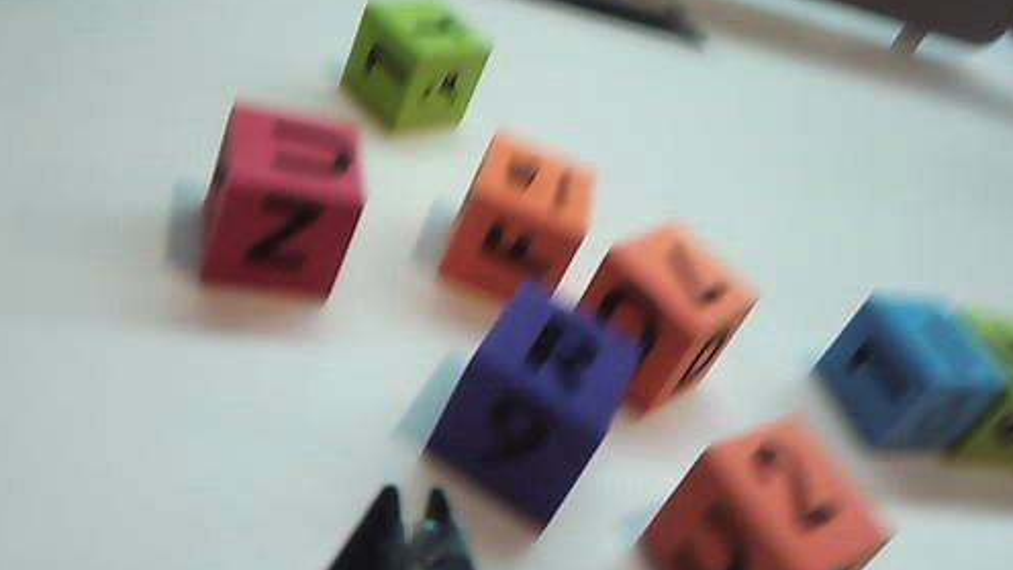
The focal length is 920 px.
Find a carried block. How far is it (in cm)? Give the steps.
Pixel: (284, 201)
Endpoints: (269, 287), (299, 116)
Span in pixels = √((299 - 269)² + (287 - 116)²) = 174 px
Physical span ≈ 6.8 cm
Distance from the camera = focal length × physical span / span in pixels = 920 × 6.8 / 174 = 36.0 cm
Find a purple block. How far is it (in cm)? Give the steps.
Pixel: (538, 395)
Endpoints: (486, 486), (584, 317)
Span in pixels = √((584 - 486)² + (486 - 317)²) = 195 px
Physical span ≈ 6.8 cm
Distance from the camera = focal length × physical span / span in pixels = 920 × 6.8 / 195 = 32.1 cm
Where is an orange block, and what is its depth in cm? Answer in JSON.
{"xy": [764, 528], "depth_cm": 29.6}
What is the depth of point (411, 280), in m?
0.402
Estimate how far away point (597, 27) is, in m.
0.719
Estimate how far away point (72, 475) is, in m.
0.277
